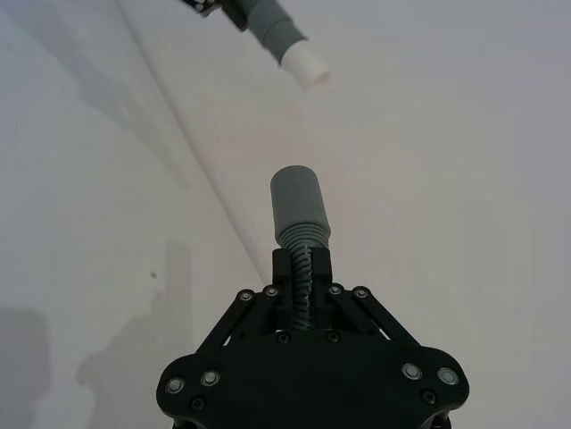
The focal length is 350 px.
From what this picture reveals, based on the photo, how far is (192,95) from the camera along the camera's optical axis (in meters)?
0.51

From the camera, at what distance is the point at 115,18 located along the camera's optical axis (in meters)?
0.49

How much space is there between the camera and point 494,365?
35.6 centimetres

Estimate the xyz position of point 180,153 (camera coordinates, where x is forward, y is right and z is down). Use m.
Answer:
(0.413, -0.126, -0.072)

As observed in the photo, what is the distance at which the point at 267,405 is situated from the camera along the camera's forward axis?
0.09 metres

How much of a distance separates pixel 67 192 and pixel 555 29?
1.652 ft

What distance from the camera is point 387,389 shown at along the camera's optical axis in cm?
9.7

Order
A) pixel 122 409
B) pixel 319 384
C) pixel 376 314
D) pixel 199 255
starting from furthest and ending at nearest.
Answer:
pixel 199 255 → pixel 122 409 → pixel 376 314 → pixel 319 384

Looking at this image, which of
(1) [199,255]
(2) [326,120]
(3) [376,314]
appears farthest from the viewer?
(2) [326,120]

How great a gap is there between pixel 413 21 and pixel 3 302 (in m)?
0.48

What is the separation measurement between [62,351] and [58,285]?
41 mm

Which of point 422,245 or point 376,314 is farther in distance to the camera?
point 422,245

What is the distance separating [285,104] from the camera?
0.49m

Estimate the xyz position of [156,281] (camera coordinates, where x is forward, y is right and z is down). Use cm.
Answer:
(27.8, -10.4, 5.4)

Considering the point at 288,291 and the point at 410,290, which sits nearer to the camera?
the point at 288,291

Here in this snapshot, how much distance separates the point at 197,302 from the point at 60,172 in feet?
0.49

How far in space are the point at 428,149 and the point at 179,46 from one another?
1.304 ft

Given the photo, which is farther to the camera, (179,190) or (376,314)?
(179,190)

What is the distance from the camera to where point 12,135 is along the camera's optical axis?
0.850 feet

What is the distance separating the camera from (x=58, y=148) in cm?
28.3

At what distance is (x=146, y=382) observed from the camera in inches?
9.16

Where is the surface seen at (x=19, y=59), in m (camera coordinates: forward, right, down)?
(0.330, -0.255, -0.147)

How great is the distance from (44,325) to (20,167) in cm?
11.6
